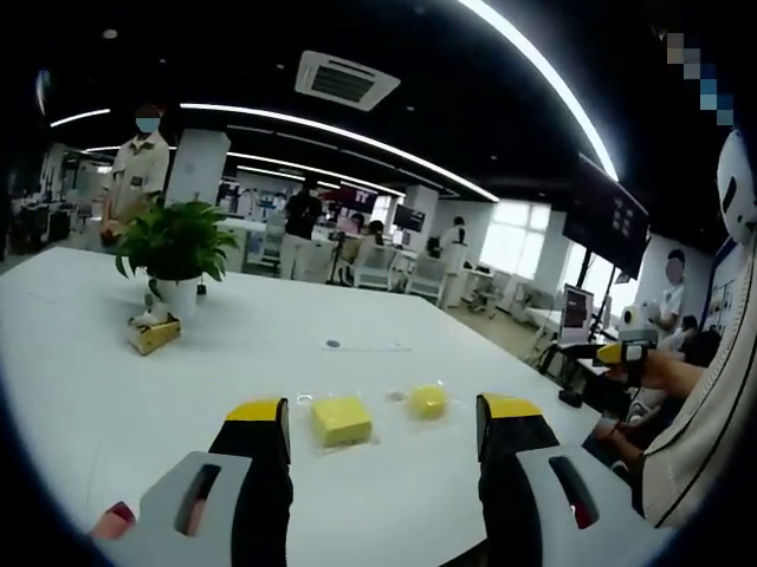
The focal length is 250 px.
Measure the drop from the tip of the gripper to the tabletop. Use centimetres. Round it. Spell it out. twenty-seven centimetres
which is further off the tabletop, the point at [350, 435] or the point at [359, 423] the point at [359, 423]
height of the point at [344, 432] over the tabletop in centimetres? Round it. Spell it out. three centimetres
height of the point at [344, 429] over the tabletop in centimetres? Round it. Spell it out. three centimetres
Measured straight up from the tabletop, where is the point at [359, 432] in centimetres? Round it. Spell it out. two centimetres
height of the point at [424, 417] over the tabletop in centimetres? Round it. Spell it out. zero centimetres
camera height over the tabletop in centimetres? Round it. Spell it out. thirty-five centimetres
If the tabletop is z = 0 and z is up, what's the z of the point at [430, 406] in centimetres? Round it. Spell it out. three centimetres
